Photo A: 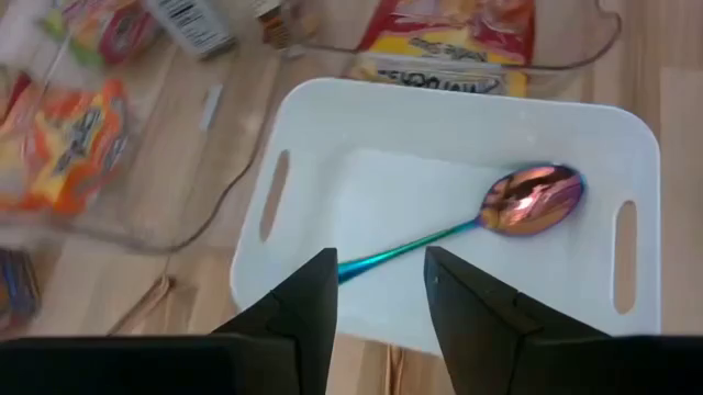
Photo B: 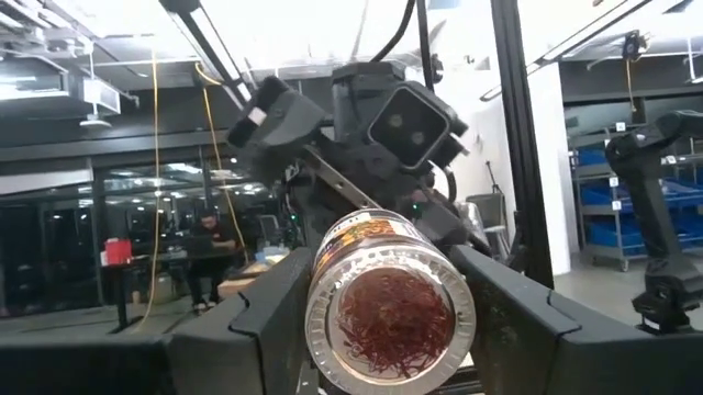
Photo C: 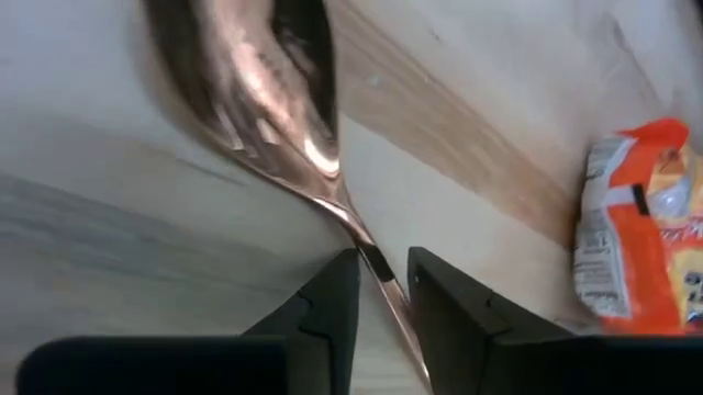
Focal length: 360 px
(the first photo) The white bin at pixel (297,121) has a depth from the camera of 22 centimeters.
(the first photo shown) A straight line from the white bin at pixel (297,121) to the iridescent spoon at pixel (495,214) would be 14 centimeters long.
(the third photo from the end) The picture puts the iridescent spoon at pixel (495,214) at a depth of 23 centimeters.
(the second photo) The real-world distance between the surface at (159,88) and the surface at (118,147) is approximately 90 centimeters.
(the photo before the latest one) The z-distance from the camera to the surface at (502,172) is 413 centimeters.
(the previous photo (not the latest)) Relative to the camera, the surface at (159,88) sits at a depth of 437 centimeters.
